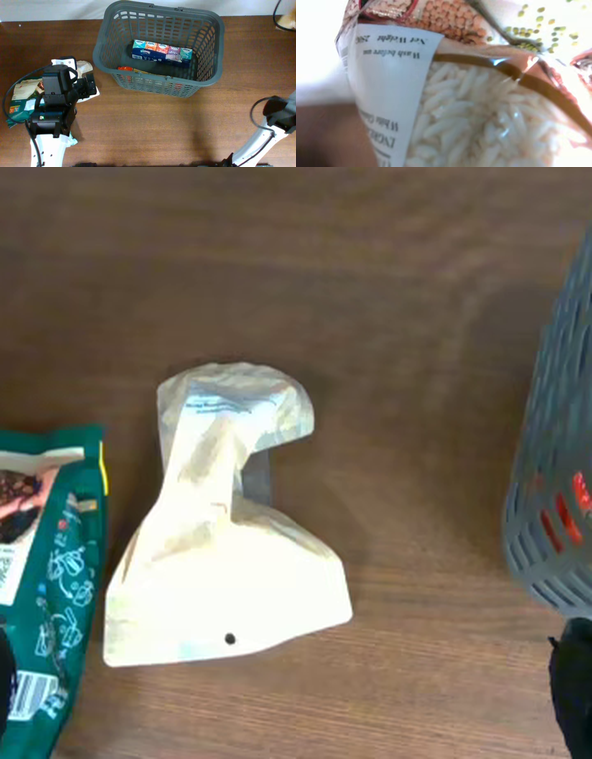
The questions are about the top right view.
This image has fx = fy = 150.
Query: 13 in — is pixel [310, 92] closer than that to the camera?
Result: no
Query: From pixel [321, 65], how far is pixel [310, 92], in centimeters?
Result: I'd say 16.9 cm.
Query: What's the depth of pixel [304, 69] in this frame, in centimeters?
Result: It's about 39.5 cm away.
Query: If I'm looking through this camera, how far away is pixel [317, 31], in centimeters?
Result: That's 31.0 cm.
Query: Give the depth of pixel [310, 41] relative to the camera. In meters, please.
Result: 0.328 m, roughly.
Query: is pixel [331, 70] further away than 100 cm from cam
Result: no
